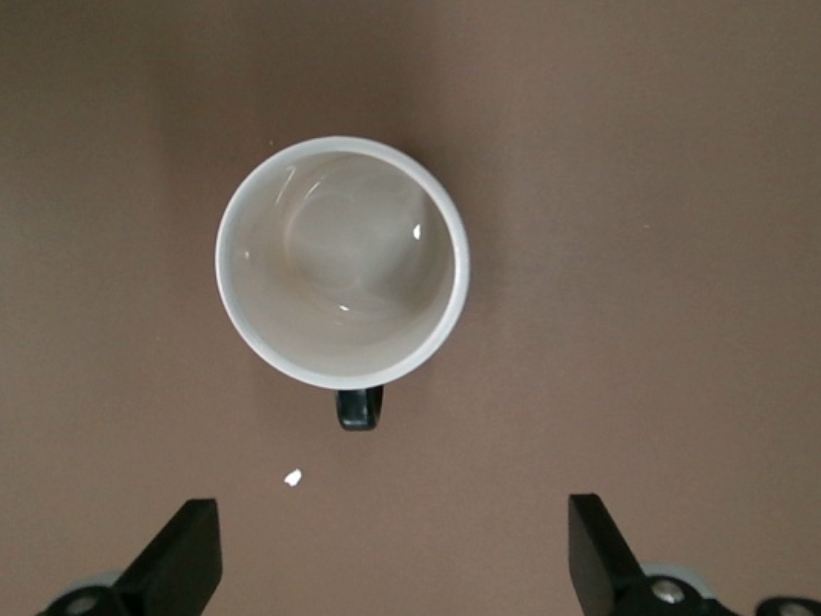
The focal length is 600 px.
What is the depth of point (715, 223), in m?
0.31
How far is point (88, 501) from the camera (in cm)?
33.5
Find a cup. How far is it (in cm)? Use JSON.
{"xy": [344, 243], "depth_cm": 30.7}
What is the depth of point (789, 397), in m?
0.33
